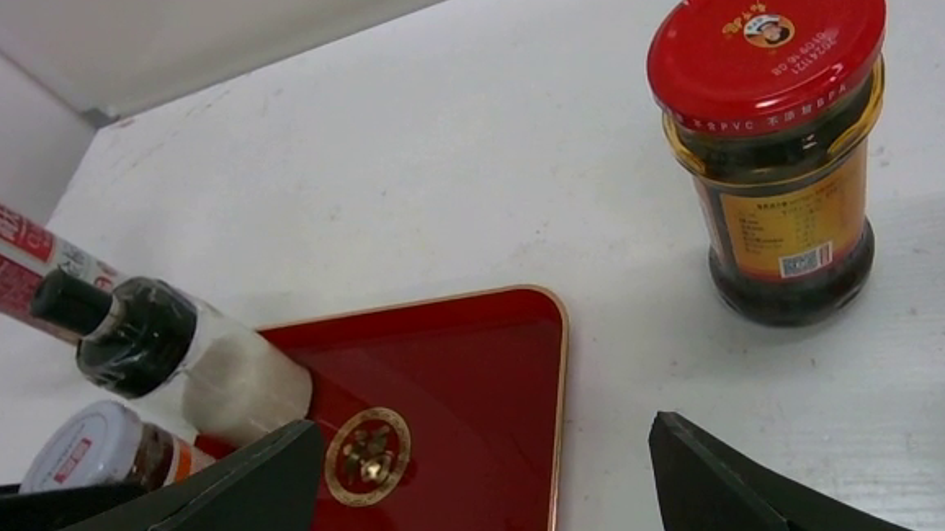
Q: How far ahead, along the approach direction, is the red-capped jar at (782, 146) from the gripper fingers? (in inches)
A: Approx. 3.3 in
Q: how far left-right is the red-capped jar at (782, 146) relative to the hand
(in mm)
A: Right: 86 mm
